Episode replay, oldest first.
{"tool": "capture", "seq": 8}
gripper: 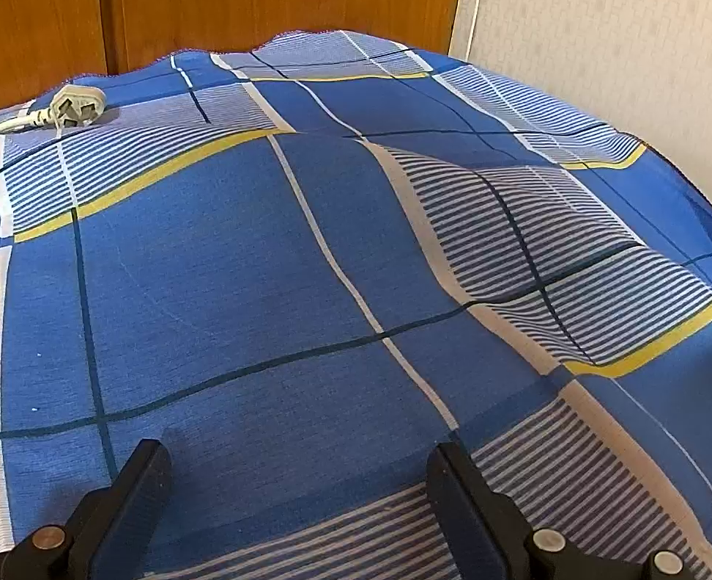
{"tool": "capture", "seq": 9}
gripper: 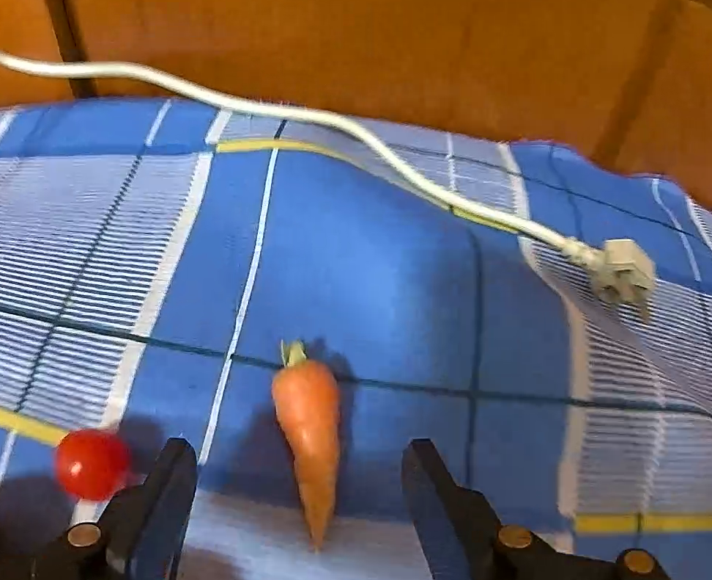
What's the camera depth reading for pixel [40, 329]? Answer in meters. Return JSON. {"result_m": 0.156}
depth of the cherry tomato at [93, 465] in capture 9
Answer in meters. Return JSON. {"result_m": 0.114}
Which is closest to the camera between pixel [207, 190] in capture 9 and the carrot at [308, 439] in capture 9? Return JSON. {"result": "carrot at [308, 439] in capture 9"}
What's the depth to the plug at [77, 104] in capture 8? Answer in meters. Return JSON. {"result_m": 0.231}
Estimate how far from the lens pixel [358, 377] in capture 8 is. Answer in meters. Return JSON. {"result_m": 0.140}
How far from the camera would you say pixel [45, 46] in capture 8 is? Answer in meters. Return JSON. {"result_m": 0.281}
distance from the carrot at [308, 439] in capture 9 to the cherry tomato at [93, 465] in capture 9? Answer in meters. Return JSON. {"result_m": 0.070}
